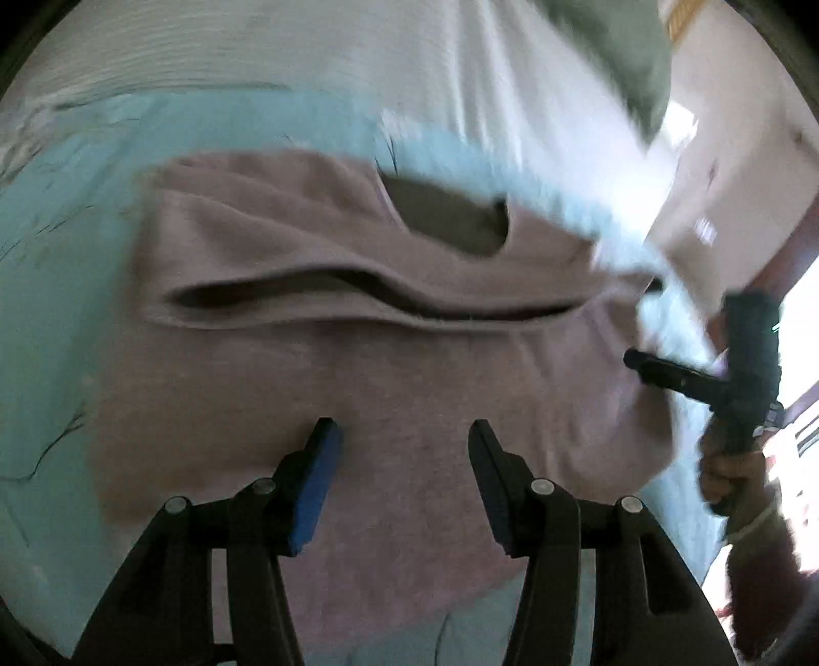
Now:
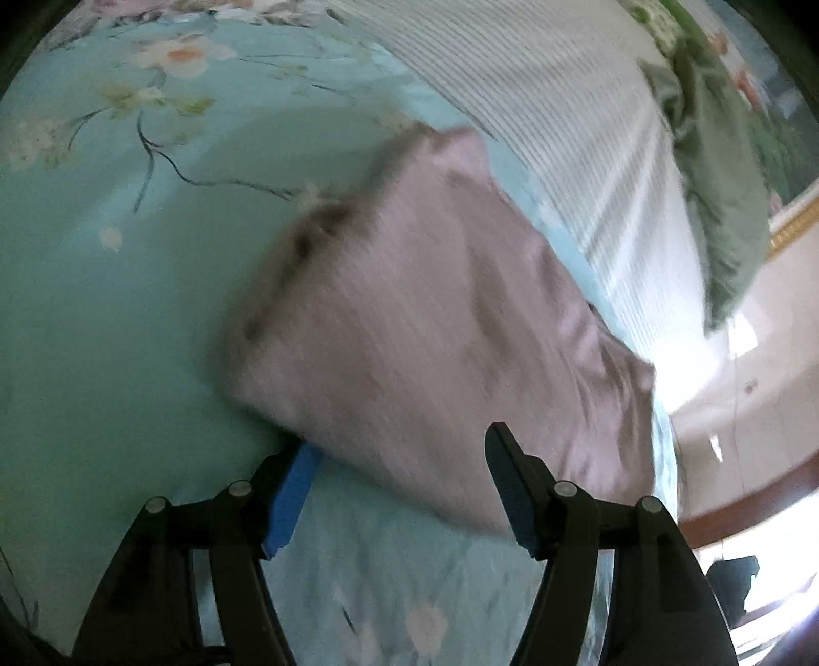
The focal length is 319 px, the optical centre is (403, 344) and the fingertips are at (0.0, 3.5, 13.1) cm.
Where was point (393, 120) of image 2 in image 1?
[141, 188]
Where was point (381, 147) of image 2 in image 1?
[132, 253]
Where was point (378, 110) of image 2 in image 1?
[122, 192]
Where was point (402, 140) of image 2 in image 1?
[149, 224]
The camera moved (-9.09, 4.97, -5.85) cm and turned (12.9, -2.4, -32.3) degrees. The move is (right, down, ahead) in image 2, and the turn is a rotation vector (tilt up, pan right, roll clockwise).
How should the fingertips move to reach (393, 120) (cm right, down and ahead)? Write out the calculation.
Same point in image 1: (141, 188)
Lens distortion: too large to triangulate
Estimated depth ≈ 24.1 cm
Right of the camera ≈ -0.9 cm
Down from the camera ≈ -20.6 cm
From the fingertips = (right, down, depth) - fingertips = (-0.9, -20.6, 24.1) - (0.0, 3.5, 13.1) = (-0.9, -24.1, 11.0) cm
If I closed now, would that point be between the fingertips? no
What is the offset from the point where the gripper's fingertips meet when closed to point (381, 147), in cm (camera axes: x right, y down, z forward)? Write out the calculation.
Same point in image 1: (132, 253)
Lens distortion: too large to triangulate
Estimated depth ≈ 21.4 cm
Right of the camera ≈ -1.7 cm
Down from the camera ≈ -15.3 cm
From the fingertips = (right, down, depth) - fingertips = (-1.7, -15.3, 21.4) - (0.0, 3.5, 13.1) = (-1.7, -18.8, 8.3) cm
If I closed now, would that point be between the fingertips? no
